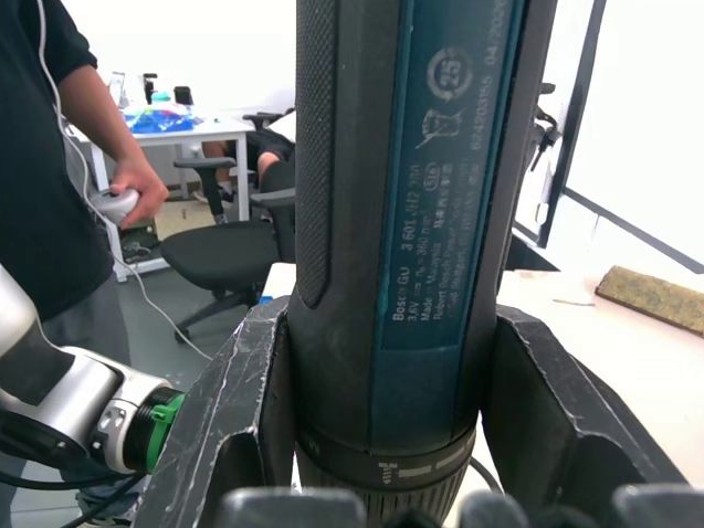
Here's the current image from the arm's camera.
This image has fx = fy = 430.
Depth comparison of the person located at (x=53, y=165) and the screwdriver barrel located at (x=407, y=221): the farther is the person.
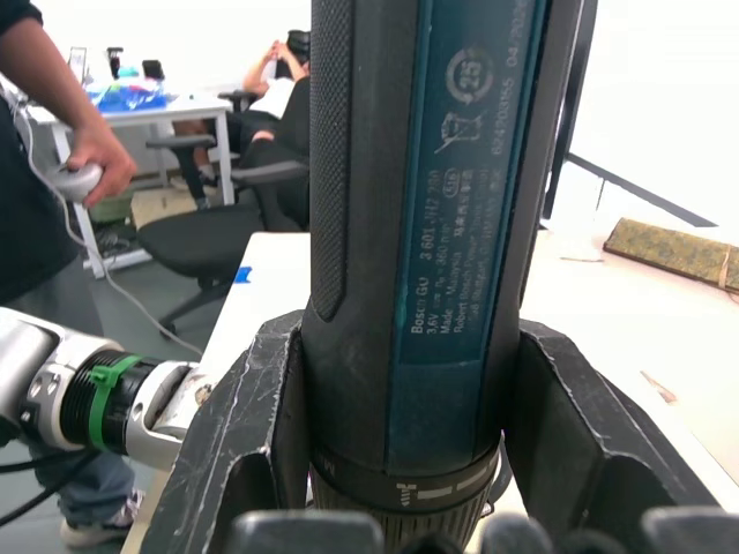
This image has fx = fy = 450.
Depth comparison of the spot at pixel (x=678, y=336) and the black barrel located at (x=426, y=232): the farther is the spot at pixel (x=678, y=336).
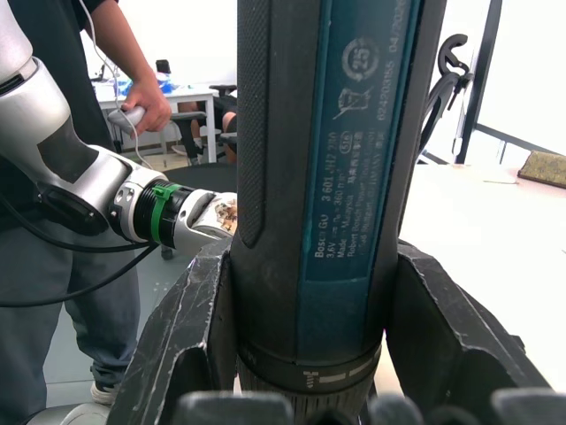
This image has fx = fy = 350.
Depth comparison of the person located at (x=133, y=98) and the spot at pixel (x=255, y=387): the farther is the person located at (x=133, y=98).
